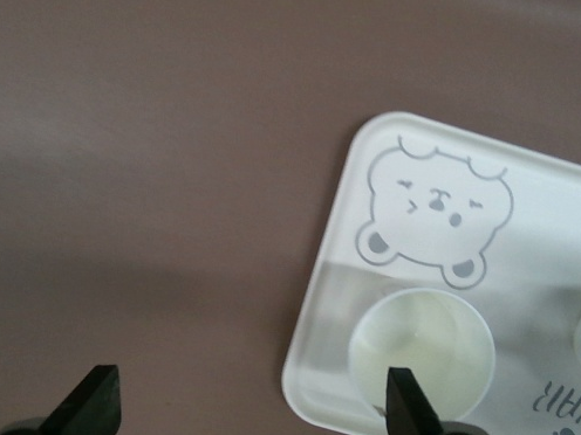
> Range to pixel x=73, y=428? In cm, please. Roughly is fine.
about 11 cm
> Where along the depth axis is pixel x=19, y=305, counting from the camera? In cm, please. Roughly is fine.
about 31 cm
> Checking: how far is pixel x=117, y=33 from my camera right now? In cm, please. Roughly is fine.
about 31 cm
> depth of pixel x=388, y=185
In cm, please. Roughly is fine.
about 31 cm
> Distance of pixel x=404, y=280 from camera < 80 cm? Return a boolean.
true
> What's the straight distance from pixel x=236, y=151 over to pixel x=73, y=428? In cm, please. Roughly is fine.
about 22 cm
